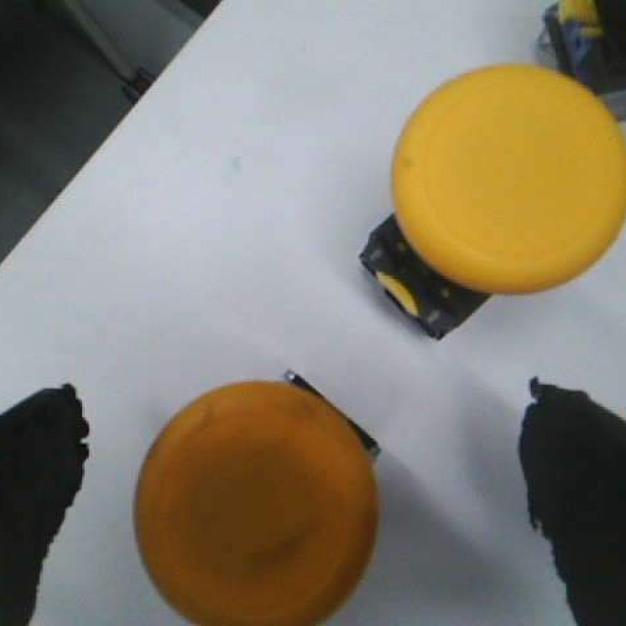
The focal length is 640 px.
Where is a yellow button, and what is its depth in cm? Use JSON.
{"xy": [511, 168], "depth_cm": 10.3}
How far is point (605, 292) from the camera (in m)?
0.17
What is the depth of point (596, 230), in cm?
10.0
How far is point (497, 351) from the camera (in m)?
0.17
